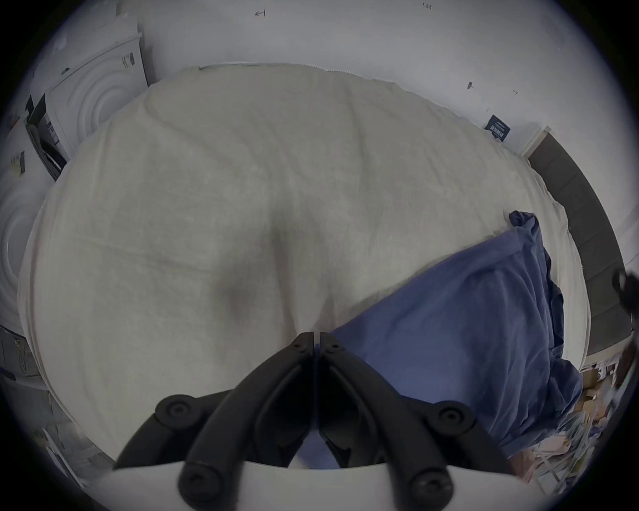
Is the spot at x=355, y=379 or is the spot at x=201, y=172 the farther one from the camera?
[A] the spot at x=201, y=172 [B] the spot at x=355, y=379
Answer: A
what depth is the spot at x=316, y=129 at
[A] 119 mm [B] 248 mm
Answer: B
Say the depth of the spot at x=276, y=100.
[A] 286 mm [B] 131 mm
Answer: A
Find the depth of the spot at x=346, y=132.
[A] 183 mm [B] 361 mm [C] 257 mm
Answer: C
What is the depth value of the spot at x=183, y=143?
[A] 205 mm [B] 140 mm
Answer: A
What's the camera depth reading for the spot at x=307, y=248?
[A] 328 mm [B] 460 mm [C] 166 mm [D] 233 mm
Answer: C
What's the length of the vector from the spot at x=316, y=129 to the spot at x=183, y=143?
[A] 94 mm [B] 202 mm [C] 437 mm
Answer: B
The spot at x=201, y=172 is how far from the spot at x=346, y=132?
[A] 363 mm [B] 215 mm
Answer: B
